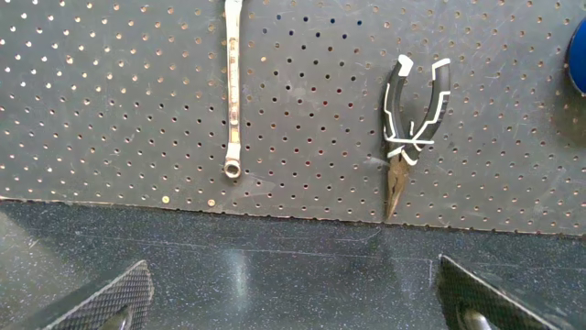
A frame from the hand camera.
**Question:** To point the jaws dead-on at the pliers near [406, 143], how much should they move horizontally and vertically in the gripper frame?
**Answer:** Right by 4.0 inches; down by 1.3 inches

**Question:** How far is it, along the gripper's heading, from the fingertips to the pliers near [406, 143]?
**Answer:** ~7.8 inches

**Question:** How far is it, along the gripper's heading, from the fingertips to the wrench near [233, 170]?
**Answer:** ~8.4 inches

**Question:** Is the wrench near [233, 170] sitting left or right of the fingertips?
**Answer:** Left

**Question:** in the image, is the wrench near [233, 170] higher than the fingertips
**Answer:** Yes

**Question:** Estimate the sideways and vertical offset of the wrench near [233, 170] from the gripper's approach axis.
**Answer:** Left by 2.9 inches; down by 3.0 inches

